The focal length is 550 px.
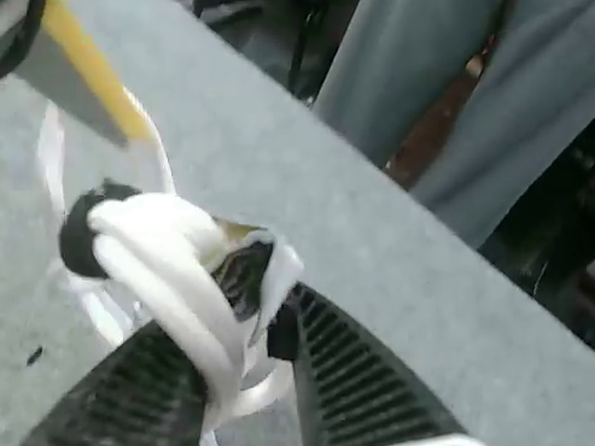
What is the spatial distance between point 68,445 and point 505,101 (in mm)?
870

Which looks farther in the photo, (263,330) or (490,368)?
(490,368)

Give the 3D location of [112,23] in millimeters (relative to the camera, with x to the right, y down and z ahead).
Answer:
(-197, -213, 578)

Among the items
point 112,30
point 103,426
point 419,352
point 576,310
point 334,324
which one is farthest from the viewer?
point 576,310

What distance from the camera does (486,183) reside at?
931mm

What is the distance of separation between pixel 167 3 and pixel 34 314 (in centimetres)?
43.1

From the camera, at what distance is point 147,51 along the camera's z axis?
1.856 feet

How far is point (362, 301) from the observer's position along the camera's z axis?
1.466 feet

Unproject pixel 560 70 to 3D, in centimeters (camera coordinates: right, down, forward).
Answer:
(36.9, -21.5, 77.4)

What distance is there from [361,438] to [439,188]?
0.944 m

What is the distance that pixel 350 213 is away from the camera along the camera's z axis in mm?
510

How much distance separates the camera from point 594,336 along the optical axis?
1.514 meters

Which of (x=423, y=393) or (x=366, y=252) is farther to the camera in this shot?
(x=366, y=252)

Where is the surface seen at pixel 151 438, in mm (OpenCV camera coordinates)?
(-23, 33, 86)

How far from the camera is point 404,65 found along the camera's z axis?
871 mm

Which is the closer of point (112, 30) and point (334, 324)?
point (334, 324)

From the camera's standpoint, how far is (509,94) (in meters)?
0.835

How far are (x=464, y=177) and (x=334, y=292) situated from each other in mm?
582

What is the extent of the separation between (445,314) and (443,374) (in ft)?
0.193

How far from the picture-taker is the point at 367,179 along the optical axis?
55.1cm

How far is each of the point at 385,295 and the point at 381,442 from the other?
1.252ft

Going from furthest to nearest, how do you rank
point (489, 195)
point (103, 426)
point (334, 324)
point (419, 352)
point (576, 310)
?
point (576, 310) → point (489, 195) → point (419, 352) → point (334, 324) → point (103, 426)

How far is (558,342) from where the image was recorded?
0.495 metres
